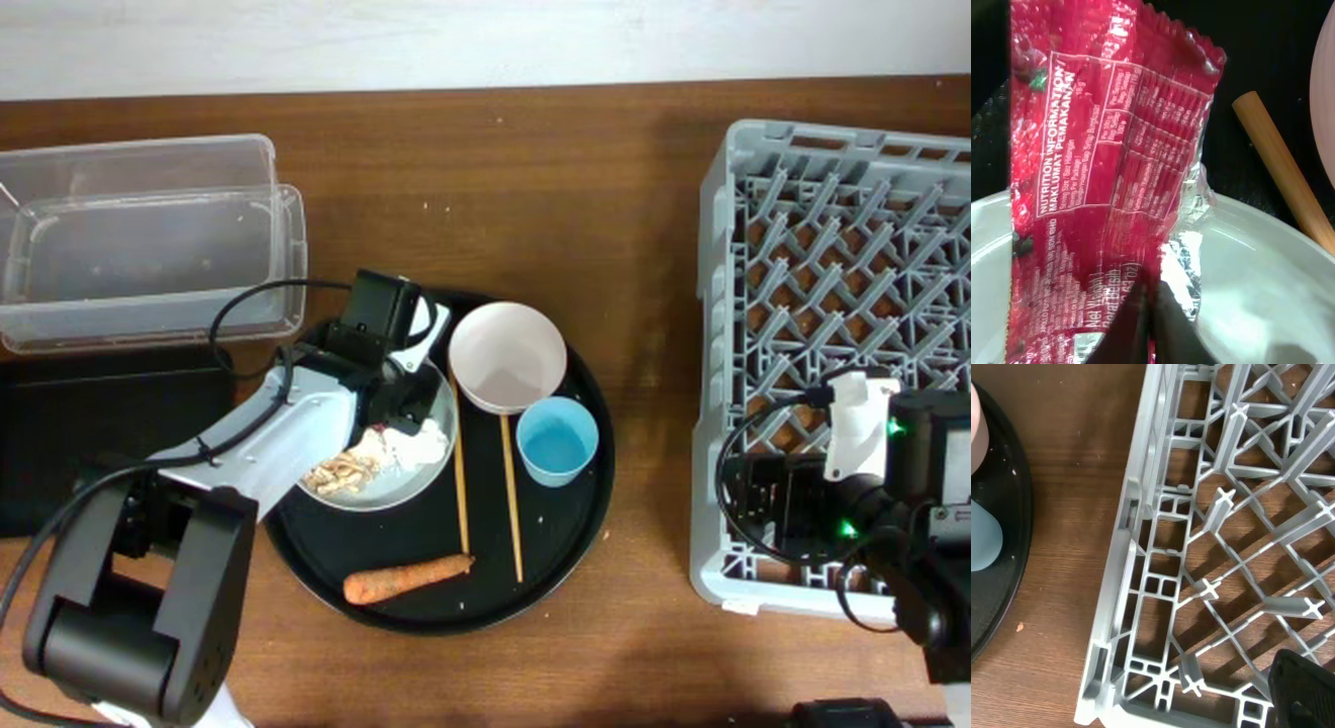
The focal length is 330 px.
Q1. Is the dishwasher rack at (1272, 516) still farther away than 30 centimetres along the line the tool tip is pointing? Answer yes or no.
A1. no

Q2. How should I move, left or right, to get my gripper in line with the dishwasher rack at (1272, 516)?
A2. right

